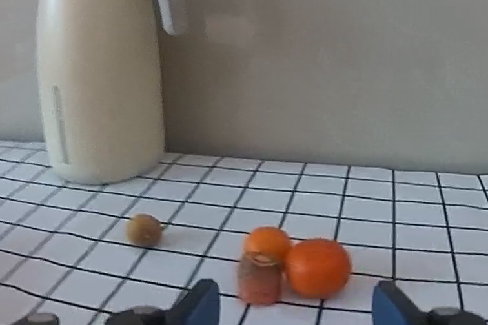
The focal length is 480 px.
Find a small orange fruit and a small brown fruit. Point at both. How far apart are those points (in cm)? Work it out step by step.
Small orange fruit: at (319, 266), depth ≈ 30.0 cm
Small brown fruit: at (143, 228), depth ≈ 35.7 cm
Offset across the image ≈ 13.4 cm
Depth offset = 35.7 - 30.0 = 5.7 cm
Total distance = sqrt(offset across the image^2 + depth offset^2) = sqrt(13.4^2 + 5.7^2) = 14.6 cm
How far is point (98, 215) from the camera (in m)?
0.412
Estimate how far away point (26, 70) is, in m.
0.555
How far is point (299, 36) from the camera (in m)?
0.491
